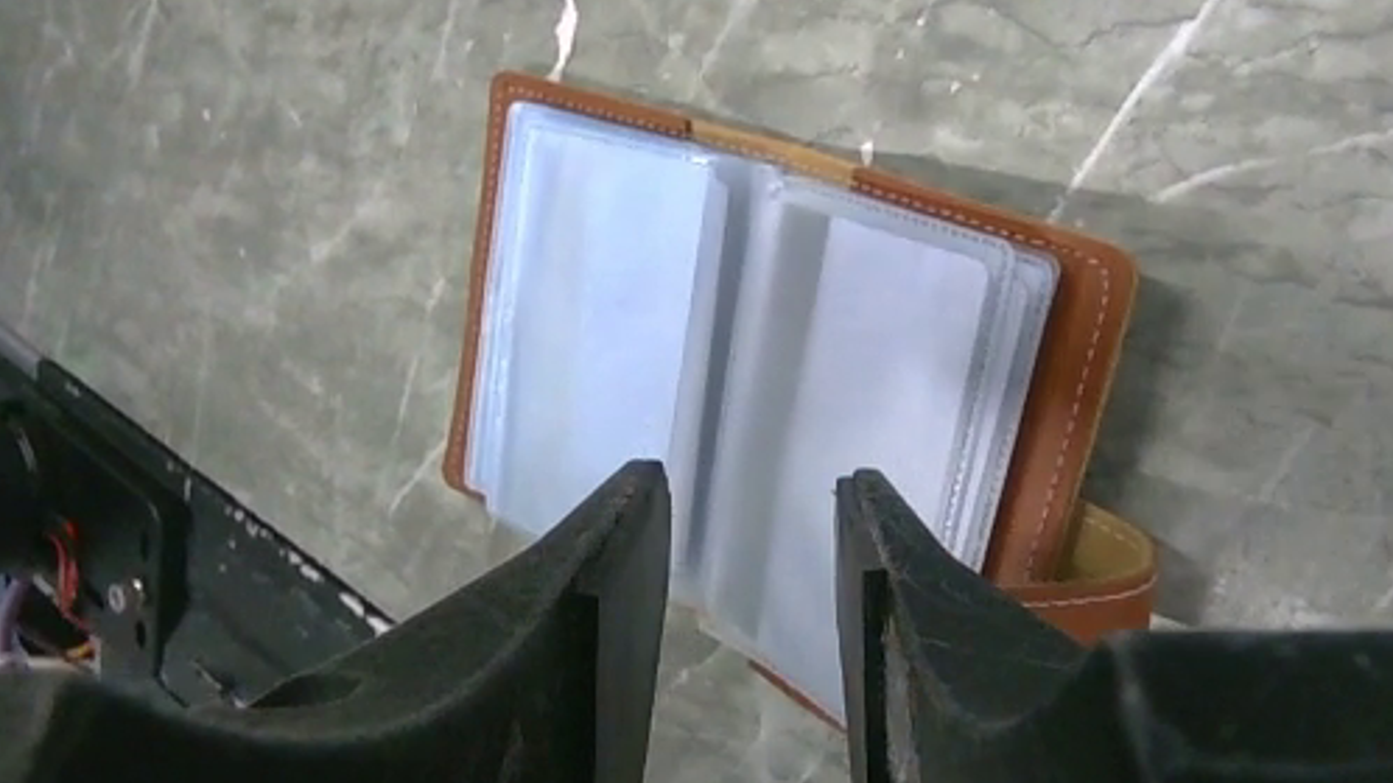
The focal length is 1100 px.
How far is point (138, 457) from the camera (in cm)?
38.5
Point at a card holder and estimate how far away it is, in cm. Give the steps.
Position in the image: (767, 317)
Endpoints: (744, 647), (868, 167)
Size in pixels = sqrt((868 - 744)^2 + (647 - 167)^2) = 496 px
Real size: about 9.7 cm
Distance = focal length * real size / size in pixels = 1100 * 9.7 / 496 = 21.5 cm
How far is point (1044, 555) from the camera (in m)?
0.176
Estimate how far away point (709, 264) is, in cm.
21.4
